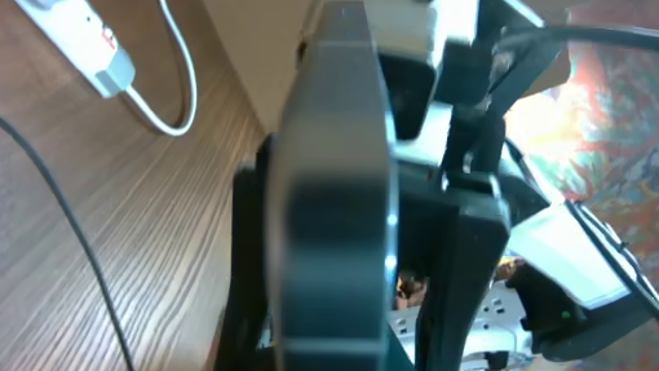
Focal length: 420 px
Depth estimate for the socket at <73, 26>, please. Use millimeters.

395 millimeters

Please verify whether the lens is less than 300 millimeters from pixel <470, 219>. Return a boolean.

true

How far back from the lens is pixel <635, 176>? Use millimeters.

2610 millimeters

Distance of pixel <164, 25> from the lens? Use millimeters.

614 millimeters

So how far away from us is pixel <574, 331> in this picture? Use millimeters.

395 millimeters

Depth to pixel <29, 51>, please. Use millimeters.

368 millimeters

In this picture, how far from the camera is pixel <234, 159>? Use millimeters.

725 millimeters

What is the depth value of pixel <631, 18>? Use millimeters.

2168 millimeters

